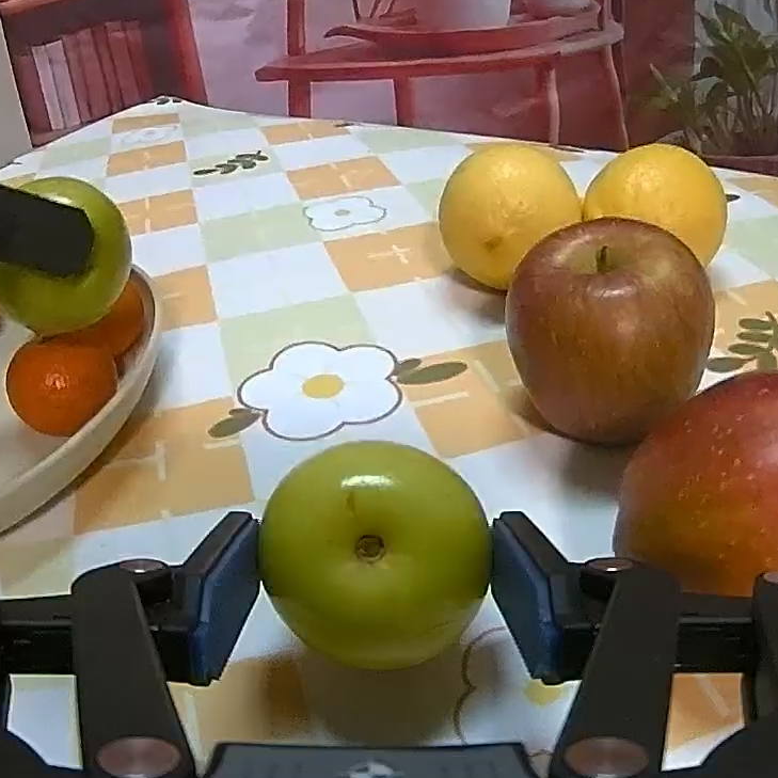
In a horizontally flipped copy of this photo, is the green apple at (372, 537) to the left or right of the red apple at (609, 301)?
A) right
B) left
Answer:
A
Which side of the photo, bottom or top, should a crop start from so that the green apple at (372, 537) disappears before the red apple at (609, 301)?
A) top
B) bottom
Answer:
B
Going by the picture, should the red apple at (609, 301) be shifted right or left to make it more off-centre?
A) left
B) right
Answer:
B
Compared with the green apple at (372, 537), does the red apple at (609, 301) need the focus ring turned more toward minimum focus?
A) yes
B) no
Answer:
B
